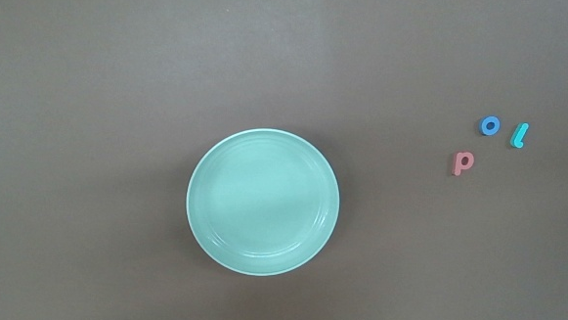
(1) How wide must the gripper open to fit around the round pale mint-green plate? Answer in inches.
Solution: 8
